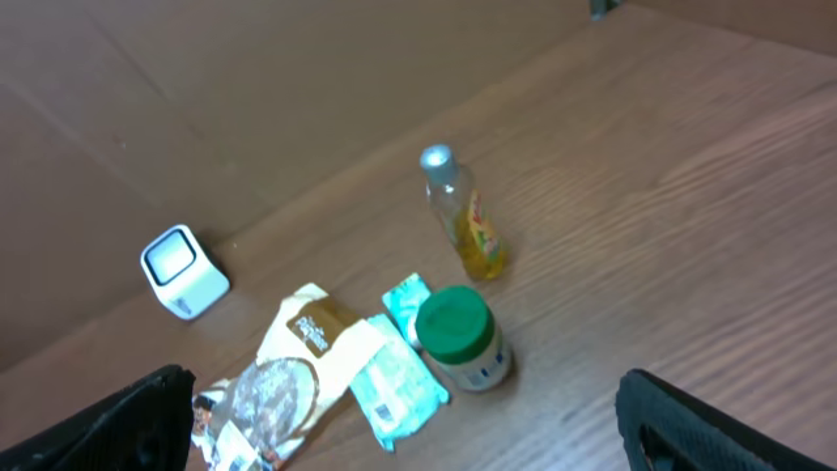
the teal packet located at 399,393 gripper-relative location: 0.016 m left, then 0.236 m down, then 0.234 m forward
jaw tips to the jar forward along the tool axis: 0.215 m
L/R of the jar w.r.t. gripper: right
